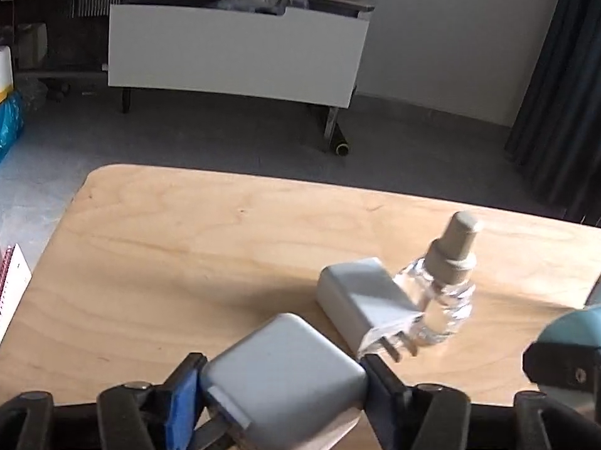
Find the true width of the white square charger block. Use cm. A rough figure will do. Just the number.
4
If I'm looking through this camera, how far away is the bottle at (435, 281) in cm? A rough figure will do. Just the number.
24
If you measured straight from the bottle at (435, 281) to the white square charger block at (288, 394) with a ruler, what would you get in cm? A rough figure will do. Just the number.
15
